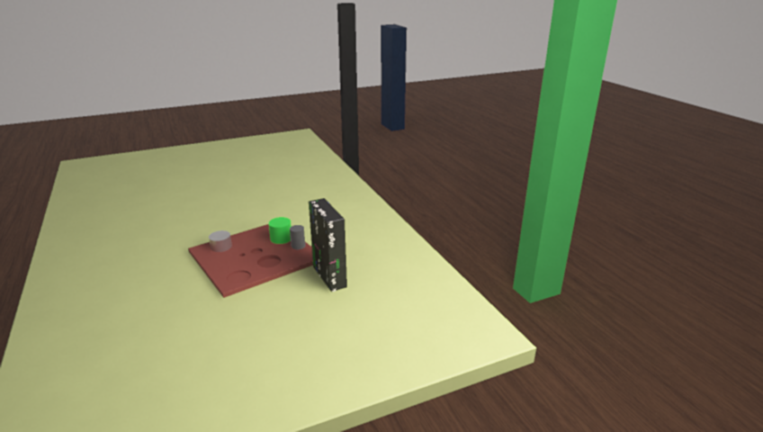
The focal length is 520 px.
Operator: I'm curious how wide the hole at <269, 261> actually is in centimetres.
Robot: ~4 cm
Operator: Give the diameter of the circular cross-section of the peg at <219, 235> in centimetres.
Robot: ~4 cm
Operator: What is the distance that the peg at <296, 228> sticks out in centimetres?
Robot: ~4 cm
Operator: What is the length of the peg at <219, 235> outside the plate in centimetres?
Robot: ~2 cm
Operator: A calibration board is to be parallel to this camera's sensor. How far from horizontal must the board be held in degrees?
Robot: ~63°
